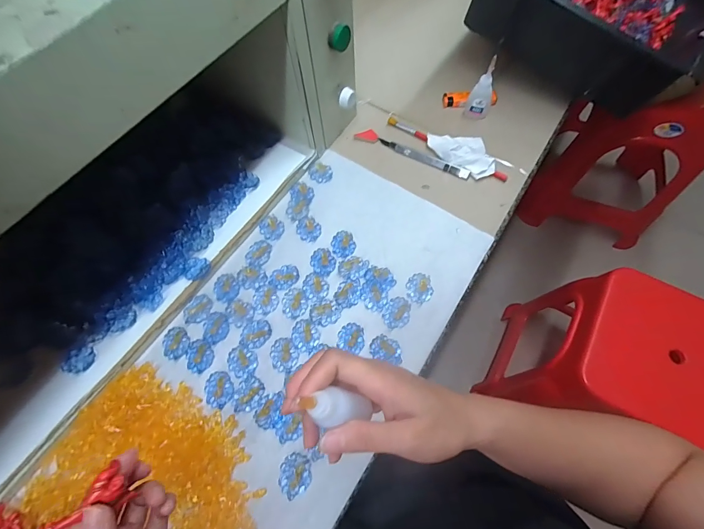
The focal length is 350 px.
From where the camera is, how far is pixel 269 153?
1.634 feet

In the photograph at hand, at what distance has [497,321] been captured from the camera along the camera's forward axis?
3.649 ft

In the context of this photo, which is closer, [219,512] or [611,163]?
[219,512]

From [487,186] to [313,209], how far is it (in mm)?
243

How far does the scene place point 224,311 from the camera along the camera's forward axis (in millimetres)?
416

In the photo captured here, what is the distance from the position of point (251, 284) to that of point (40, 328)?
237 mm

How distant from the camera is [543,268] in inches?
48.01

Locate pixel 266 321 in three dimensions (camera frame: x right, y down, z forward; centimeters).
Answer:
(-10.2, 6.7, 41.2)

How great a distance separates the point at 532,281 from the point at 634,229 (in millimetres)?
356

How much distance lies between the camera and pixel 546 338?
1131 mm

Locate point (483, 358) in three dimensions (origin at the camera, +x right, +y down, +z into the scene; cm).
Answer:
(41.5, 29.8, 109.2)

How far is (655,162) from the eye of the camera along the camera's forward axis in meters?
1.216

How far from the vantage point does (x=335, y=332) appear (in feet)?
1.321

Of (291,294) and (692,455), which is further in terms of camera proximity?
(291,294)

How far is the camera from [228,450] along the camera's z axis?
0.352 metres

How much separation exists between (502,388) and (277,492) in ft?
2.017

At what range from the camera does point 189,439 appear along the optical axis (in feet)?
1.153

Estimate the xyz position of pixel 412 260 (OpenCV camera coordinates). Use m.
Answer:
(0.078, -0.005, 0.441)

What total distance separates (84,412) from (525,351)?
1.162 m

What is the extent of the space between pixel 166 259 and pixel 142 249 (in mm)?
31

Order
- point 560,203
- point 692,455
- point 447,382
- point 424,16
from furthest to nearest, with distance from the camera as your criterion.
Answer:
point 560,203 → point 447,382 → point 424,16 → point 692,455

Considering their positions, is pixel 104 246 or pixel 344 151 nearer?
pixel 104 246

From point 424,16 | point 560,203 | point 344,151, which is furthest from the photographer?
point 560,203
